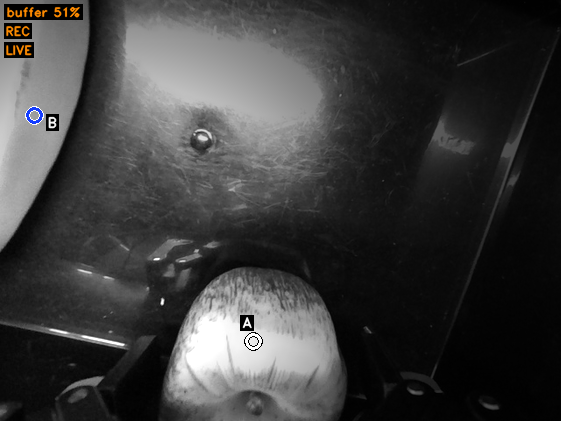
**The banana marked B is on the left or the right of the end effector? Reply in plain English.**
Easy: left.

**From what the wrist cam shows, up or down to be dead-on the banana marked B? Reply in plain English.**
Up, in the camera frame.

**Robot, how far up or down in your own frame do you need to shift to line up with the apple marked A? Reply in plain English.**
2.8 cm up.

